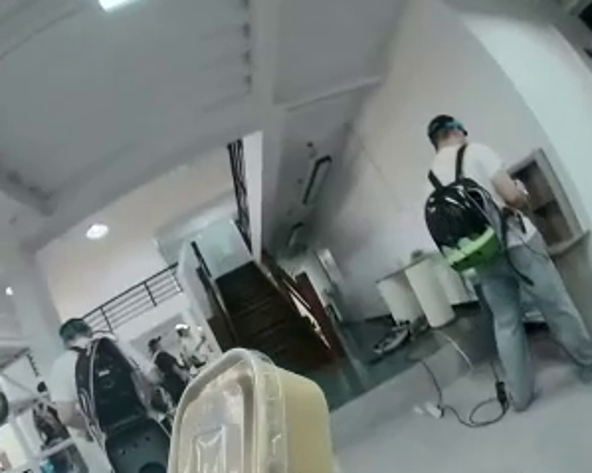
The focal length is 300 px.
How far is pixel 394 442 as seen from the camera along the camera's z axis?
1.763 meters

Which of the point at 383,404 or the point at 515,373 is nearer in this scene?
the point at 515,373

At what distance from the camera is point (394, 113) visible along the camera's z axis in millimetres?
3355

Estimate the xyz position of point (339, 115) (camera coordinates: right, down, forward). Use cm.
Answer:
(56.0, -156.8, 399.1)

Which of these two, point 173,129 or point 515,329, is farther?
point 173,129

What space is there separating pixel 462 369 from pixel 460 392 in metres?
0.340

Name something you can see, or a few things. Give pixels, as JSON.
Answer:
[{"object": "container", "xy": [256, 424]}]

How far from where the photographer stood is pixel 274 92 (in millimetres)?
2644

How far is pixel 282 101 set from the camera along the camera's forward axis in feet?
9.369

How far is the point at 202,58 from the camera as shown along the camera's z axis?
87.25 inches

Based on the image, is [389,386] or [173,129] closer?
[389,386]

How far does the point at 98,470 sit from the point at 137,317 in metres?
6.279

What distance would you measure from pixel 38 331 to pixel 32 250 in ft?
2.800

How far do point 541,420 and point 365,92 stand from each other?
364.8cm

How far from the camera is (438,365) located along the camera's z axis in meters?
2.307

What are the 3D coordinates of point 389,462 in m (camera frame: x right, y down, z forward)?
(0.655, 1.413, 1.549)

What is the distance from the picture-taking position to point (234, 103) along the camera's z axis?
278.6 cm

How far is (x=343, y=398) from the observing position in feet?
7.707
